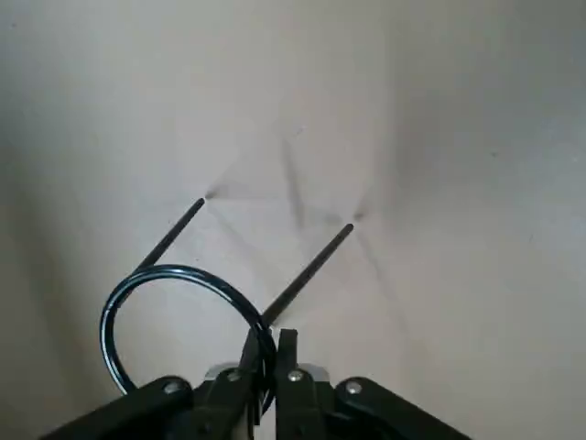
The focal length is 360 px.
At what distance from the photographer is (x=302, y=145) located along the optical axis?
0.250 m

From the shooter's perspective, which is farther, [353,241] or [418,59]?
[353,241]

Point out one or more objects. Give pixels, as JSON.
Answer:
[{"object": "black wire tripod", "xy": [183, 271]}]

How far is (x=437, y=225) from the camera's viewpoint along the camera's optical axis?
24.6 cm

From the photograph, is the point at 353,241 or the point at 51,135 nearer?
the point at 353,241

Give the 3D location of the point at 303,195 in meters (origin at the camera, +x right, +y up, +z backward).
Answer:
(0.007, 0.019, -0.259)

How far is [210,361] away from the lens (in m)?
0.310

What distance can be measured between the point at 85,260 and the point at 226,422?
28.5 centimetres

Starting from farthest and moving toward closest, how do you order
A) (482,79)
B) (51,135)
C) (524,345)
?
(51,135)
(524,345)
(482,79)

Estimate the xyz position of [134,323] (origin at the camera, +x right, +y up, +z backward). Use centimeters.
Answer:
(-14.4, -9.1, -31.7)

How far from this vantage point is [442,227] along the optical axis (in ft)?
0.805

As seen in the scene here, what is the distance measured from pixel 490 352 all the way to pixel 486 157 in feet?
0.472

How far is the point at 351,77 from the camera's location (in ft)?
0.764

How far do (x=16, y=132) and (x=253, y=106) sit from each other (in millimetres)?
205

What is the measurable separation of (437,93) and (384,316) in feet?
0.533

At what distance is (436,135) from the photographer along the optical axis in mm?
232

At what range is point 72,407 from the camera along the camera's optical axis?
35.7cm

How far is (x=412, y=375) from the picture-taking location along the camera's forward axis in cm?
27.8
